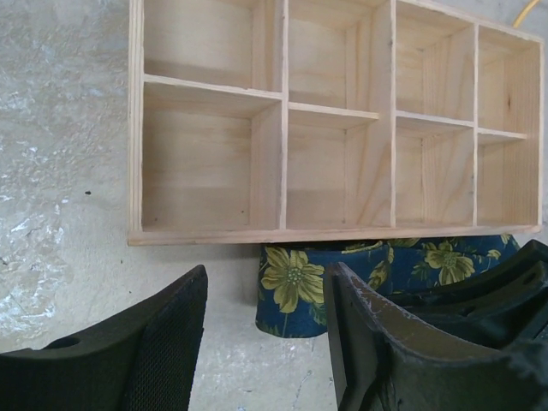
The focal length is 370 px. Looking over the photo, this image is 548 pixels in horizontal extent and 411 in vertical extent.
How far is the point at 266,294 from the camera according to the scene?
215 millimetres

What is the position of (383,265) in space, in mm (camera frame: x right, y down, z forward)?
(69, 38, 228)

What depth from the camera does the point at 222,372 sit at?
0.800ft

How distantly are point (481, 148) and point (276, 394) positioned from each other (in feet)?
0.900

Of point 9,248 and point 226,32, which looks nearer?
point 9,248

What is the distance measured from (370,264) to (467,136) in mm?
127

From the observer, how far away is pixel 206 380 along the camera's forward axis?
240 mm

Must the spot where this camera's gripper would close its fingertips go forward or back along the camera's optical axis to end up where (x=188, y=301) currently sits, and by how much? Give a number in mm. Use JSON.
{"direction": "back", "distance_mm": 28}

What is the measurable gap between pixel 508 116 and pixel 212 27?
0.256 m

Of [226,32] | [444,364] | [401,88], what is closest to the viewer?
[444,364]

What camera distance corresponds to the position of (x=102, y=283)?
8.56 inches

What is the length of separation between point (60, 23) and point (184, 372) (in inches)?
7.97

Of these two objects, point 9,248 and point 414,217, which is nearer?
point 9,248

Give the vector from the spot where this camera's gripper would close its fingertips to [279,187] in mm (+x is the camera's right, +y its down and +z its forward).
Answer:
(4, -37, 56)

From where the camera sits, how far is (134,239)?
173mm

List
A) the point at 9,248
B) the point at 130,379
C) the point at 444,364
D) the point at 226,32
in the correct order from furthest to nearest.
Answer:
1. the point at 226,32
2. the point at 9,248
3. the point at 130,379
4. the point at 444,364

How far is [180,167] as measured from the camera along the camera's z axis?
0.766 ft

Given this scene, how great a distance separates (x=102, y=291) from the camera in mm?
218

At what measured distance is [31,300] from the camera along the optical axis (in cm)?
20.5

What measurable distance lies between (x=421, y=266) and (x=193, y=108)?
0.209 m

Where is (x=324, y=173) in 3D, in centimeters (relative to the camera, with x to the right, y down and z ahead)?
(3.8, -2.4, 27.2)

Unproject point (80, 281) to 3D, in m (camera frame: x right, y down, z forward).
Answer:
(-0.110, 0.043, 0.213)

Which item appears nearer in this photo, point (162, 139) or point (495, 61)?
point (162, 139)

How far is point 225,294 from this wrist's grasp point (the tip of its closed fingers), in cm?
10.6

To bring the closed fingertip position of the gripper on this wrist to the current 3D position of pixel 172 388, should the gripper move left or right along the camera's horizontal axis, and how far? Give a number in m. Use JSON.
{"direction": "left", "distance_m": 0.028}

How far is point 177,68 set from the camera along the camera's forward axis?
23.3 centimetres

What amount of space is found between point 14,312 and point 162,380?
0.154 meters
